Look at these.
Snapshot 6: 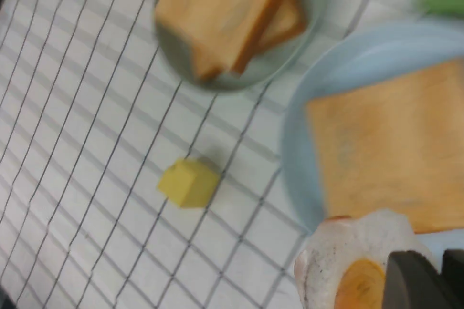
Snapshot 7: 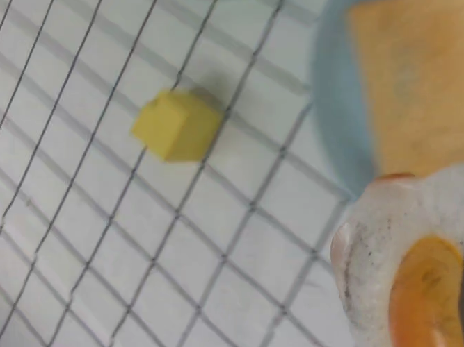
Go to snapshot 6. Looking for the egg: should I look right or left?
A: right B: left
A
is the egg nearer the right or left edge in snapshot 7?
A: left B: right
B
